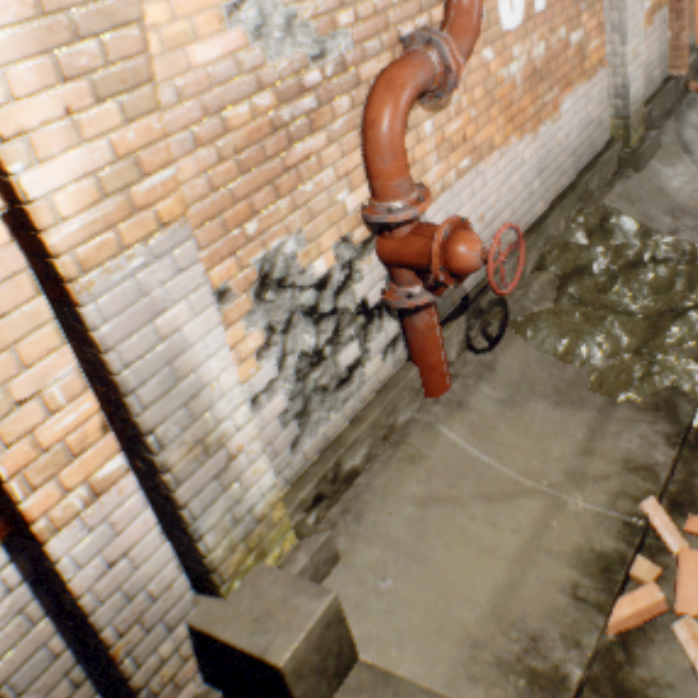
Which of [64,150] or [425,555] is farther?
[425,555]

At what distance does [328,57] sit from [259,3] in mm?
454

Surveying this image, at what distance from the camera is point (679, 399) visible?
4.52 metres

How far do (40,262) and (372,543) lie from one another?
6.88ft

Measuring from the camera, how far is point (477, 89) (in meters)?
4.57

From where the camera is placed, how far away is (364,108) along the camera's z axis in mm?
3756

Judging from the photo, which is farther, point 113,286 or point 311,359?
point 311,359

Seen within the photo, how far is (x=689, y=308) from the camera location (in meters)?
4.99

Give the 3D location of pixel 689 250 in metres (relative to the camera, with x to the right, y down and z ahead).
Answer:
(2.48, -0.72, 5.27)

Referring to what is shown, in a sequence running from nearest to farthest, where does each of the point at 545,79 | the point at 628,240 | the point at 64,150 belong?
1. the point at 64,150
2. the point at 545,79
3. the point at 628,240

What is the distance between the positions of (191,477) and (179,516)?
167 mm

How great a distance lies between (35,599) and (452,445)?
2.11 m

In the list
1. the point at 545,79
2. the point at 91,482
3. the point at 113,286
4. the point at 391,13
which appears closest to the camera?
the point at 113,286

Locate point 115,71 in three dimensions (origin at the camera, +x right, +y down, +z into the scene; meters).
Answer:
(-0.67, -0.85, 2.47)

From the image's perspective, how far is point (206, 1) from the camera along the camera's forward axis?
117 inches

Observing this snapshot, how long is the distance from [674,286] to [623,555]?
2.28 meters

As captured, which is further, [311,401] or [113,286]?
[311,401]

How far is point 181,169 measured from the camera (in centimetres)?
306

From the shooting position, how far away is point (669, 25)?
7188 mm

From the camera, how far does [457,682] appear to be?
3506 millimetres

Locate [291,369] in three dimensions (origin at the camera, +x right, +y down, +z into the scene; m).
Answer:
(-0.23, 0.08, 3.78)

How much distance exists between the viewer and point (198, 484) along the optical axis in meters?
3.21

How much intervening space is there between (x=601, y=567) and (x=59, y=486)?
242 cm
